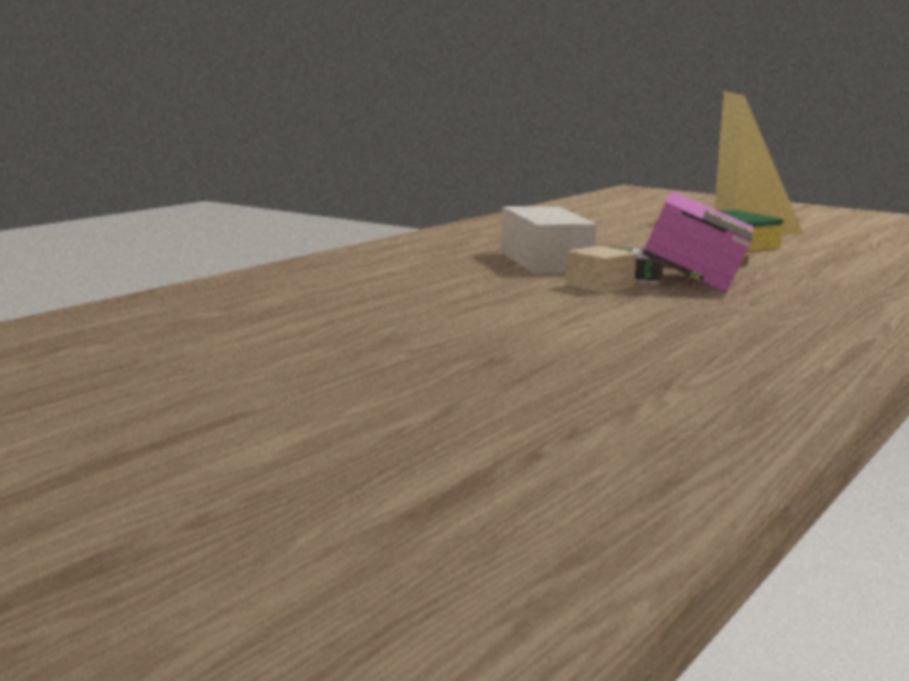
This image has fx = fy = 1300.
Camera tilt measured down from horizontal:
14 deg
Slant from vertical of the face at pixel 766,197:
0 deg
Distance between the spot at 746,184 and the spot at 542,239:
33.4 cm
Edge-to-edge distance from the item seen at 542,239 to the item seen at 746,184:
24.0 cm
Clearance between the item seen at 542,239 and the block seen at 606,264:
2.7 cm
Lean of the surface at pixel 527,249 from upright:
0 deg
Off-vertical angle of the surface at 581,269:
0 deg
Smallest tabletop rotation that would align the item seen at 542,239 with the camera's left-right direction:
76 deg
